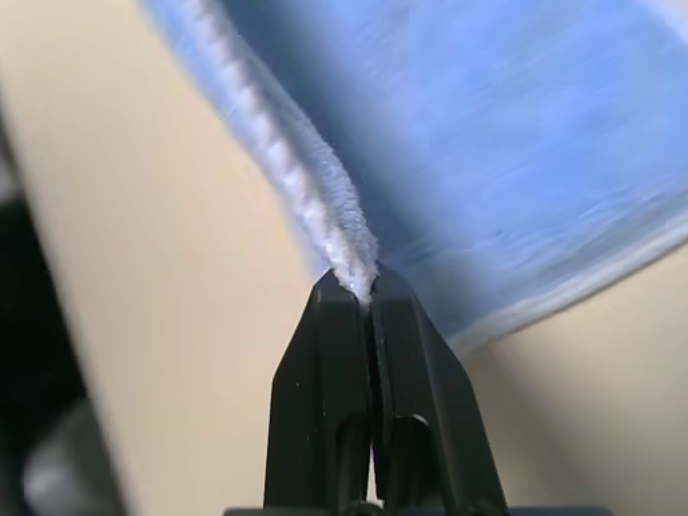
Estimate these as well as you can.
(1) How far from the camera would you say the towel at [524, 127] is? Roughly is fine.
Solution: 17 cm
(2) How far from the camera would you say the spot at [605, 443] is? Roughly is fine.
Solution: 15 cm
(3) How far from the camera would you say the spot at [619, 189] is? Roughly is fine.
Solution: 16 cm
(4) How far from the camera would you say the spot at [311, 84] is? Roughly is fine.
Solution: 20 cm
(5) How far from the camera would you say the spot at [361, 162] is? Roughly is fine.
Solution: 19 cm
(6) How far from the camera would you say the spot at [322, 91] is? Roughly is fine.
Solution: 20 cm
